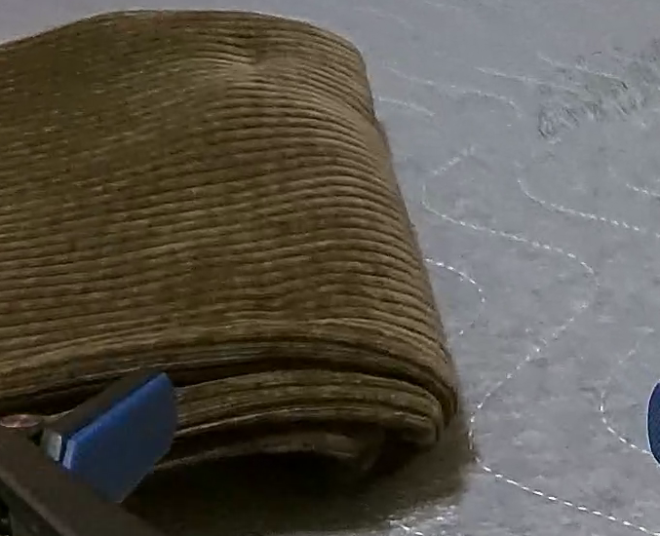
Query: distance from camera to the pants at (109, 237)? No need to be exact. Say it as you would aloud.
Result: twenty-seven centimetres
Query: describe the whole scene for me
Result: A folded olive-brown ribbed fabric item lies on a light grey quilted surface with wavy white stitching. Dark gripper hardware with a blue pad pokes in at the lower left, and another bit of blue shows at the right edge.
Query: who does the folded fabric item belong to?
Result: Can't tell who owns it from the photo.
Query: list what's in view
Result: folded ribbed brown cloth, pale quilted surface, gripper parts with blue pads
